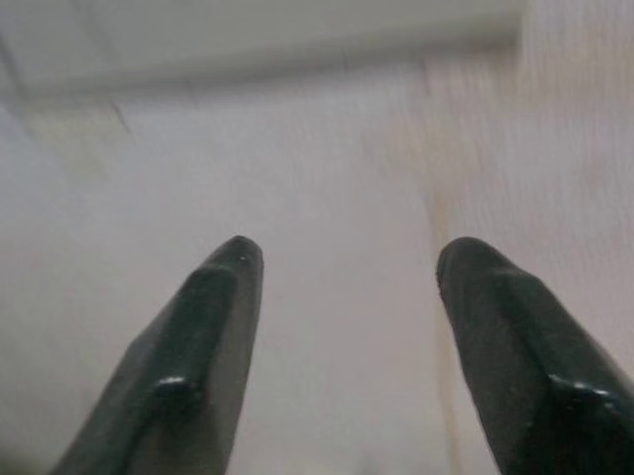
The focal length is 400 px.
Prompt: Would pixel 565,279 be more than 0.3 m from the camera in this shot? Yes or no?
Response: no

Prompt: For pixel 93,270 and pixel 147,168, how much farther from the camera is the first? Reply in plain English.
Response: 0.071 m.

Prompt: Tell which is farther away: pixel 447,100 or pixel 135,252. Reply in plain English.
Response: Looks like pixel 135,252.

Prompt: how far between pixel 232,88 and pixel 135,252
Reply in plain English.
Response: approx 0.146 m

